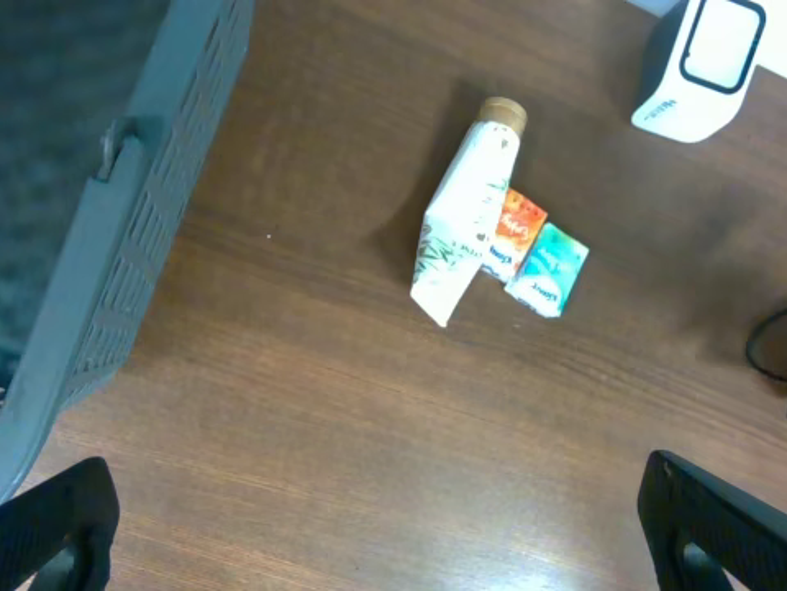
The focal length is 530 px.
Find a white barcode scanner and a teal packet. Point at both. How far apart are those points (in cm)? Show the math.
White barcode scanner: at (699, 58), depth ≈ 51.1 cm
Teal packet: at (541, 284), depth ≈ 48.8 cm
Difference in the image plane ≈ 27.3 cm
Depth difference = 51.1 - 48.8 = 2.3 cm
Distance = √(difference in the image plane² + depth difference²) = √(27.3² + 2.3²) = 27.4 cm
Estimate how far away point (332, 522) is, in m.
0.450
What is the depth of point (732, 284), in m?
0.568
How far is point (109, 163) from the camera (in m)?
0.212
